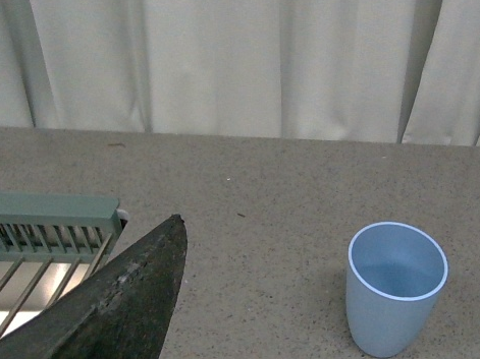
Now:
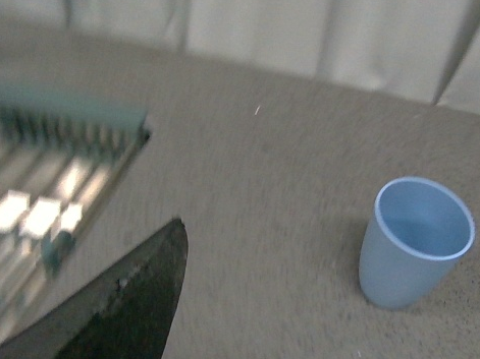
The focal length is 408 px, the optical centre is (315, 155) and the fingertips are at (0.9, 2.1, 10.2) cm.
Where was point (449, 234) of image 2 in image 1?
[426, 271]
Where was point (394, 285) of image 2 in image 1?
[384, 332]
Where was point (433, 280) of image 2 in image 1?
[420, 320]
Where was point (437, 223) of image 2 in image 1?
[412, 262]
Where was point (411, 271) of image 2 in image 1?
[396, 315]
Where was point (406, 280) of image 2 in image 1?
[394, 325]
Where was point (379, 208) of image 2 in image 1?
[353, 259]
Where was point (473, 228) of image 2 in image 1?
[448, 260]
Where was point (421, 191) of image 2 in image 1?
[391, 233]
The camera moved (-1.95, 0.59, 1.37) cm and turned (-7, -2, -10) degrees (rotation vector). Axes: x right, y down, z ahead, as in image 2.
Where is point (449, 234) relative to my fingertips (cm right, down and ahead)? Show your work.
Match in image 1: (426, 271)
Lens distortion: small
With the camera's turn undone = (426, 271) rotated by (7, 2, 10) degrees = (421, 238)
Parallax in x = 421 - 449 = -28 px
Pixels from centre = 421 - 315 = 106 px
Depth = (focal length * move right - pixels from centre * move ahead) / parallax = (408 * (-1.95) - 106 * 1.37) / (-28) = (-795.6 - 145.22) / (-28) = -940.82 / (-28) = 33.6 cm
Right of the camera = (x - centre x) * depth / focal length = (449 - 315) * 33.6 / 408 = 11.0 cm
Down from the camera = (y - centre y) * depth / focal length = (234 - 155) * 33.6 / 408 = 6.5 cm
Offset = (right, down, depth) - fingertips = (11.0, 6.5, 33.6) - (0.9, 2.1, 10.2) = (10.1, 4.4, 23.4) cm
Would closing now pinch that exact spot? no
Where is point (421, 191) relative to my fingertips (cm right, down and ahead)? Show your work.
Match in image 1: (391, 233)
Lens distortion: small
With the camera's turn undone = (391, 233) rotated by (7, 2, 10) degrees = (394, 196)
Parallax in x = 394 - 421 = -27 px
Pixels from centre = 394 - 315 = 79 px
Depth = (focal length * move right - pixels from centre * move ahead) / parallax = (408 * (-1.95) - 79 * 1.37) / (-27) = (-795.6 - 108.23) / (-27) = -903.83 / (-27) = 33.5 cm
Right of the camera = (x - centre x) * depth / focal length = (421 - 315) * 33.5 / 408 = 8.7 cm
Down from the camera = (y - centre y) * depth / focal length = (191 - 155) * 33.5 / 408 = 3.0 cm
Offset = (right, down, depth) - fingertips = (8.7, 3.0, 33.5) - (0.9, 2.1, 10.2) = (7.8, 0.9, 23.3) cm
Would closing now pinch that exact spot? no
